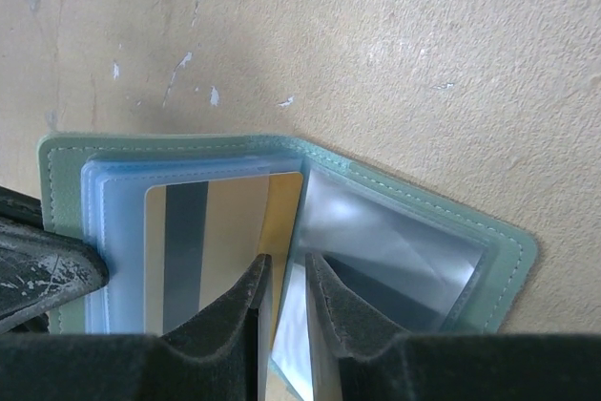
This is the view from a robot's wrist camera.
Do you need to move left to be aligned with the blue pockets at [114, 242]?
Yes.
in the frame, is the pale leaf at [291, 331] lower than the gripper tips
Yes.
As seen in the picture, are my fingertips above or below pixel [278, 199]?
The fingertips appear below pixel [278, 199] in the picture.
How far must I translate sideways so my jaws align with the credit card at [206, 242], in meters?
Close to 0.026 m to the left.
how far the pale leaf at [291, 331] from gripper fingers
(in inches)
1.5 in.
